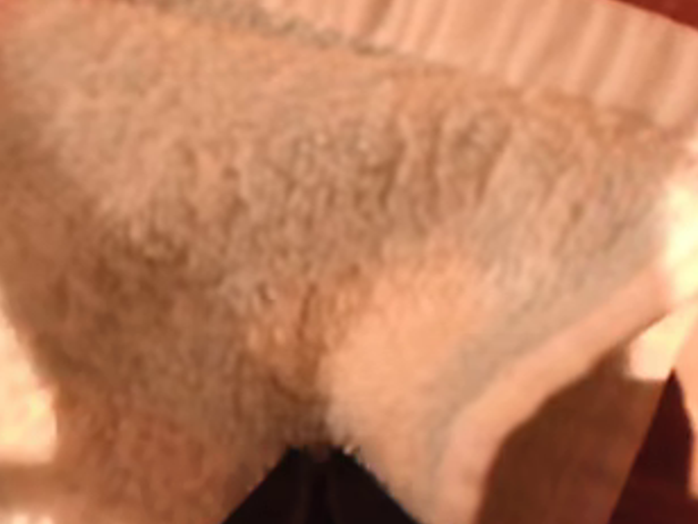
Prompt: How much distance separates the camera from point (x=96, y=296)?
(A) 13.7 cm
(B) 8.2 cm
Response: (A) 13.7 cm

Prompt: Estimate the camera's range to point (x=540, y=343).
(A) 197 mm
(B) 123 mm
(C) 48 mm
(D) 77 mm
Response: (B) 123 mm

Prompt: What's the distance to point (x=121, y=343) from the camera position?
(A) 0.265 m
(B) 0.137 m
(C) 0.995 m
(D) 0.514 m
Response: (B) 0.137 m

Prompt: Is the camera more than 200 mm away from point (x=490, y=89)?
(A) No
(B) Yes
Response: (A) No

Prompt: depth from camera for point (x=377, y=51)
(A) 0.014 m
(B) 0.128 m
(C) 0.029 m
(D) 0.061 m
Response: (B) 0.128 m

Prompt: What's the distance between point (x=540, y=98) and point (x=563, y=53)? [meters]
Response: 0.006 m

